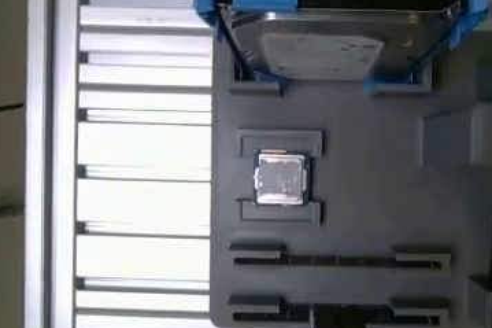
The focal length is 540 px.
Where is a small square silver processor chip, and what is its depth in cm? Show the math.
Pixel: (280, 170)
Edges: (280, 151), (280, 205)
Apparent size = 205 − 151 = 54 px
True size ≈ 3.5 cm
Depth = focal length × true size / apparent size = 540 × 3.5 / 54 = 35.0 cm
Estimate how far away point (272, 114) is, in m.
0.364
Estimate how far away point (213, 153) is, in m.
0.365
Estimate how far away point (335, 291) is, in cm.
36.9
